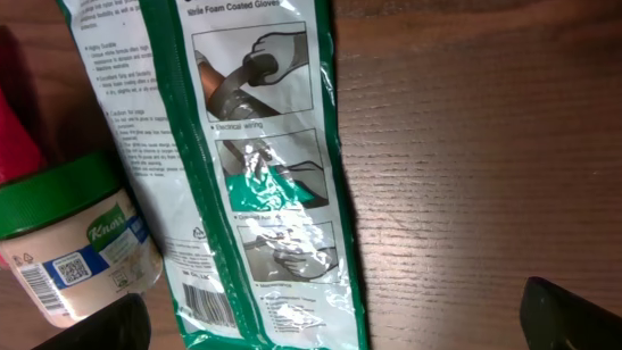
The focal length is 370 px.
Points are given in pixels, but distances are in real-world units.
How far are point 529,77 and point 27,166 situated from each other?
0.277 m

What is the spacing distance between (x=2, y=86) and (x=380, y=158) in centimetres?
23.5

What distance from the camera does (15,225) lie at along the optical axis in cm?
18.2

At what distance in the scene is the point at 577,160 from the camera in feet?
0.501

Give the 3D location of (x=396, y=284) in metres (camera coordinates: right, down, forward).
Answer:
(0.049, 0.062, 0.206)

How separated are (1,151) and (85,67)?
3.00 inches

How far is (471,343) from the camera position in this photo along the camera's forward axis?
207mm

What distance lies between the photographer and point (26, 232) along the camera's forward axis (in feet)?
0.599

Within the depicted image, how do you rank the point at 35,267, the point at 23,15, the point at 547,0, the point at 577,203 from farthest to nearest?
the point at 23,15
the point at 35,267
the point at 577,203
the point at 547,0

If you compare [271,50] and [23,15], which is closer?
[271,50]

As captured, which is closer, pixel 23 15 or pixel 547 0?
pixel 547 0

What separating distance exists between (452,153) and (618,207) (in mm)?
75

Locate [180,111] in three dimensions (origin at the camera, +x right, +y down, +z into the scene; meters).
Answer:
(-0.063, -0.030, 0.180)

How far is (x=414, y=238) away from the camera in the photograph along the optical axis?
0.191m

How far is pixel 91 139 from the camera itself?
230 mm

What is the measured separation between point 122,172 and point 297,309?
135 millimetres

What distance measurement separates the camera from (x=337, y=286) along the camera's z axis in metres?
0.203

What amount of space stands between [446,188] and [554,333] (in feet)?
0.331

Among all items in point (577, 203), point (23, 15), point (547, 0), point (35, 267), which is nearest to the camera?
point (547, 0)

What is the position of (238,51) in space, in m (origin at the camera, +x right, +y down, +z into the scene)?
(-0.031, -0.053, 0.160)

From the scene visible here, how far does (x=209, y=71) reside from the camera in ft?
0.545

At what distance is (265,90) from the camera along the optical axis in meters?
0.165

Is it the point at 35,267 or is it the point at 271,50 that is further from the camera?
the point at 35,267
